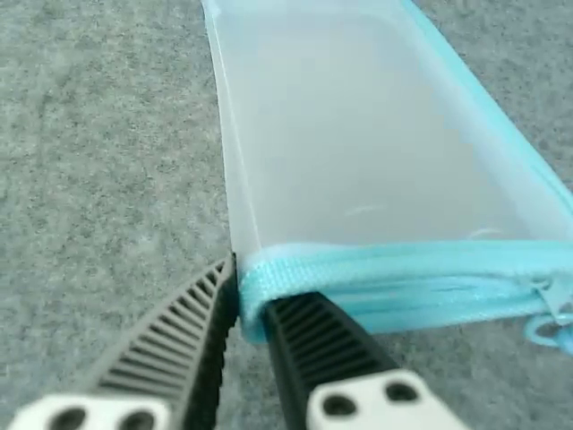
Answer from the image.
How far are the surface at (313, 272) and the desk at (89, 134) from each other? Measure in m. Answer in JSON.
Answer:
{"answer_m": 0.147}
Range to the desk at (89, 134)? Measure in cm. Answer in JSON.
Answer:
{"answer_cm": 19.9}
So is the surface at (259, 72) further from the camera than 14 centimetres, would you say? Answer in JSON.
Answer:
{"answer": true}
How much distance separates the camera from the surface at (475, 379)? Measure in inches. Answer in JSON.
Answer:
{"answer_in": 7.0}
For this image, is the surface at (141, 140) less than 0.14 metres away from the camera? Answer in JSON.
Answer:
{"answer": false}
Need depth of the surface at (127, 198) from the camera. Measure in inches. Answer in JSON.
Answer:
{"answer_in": 7.5}
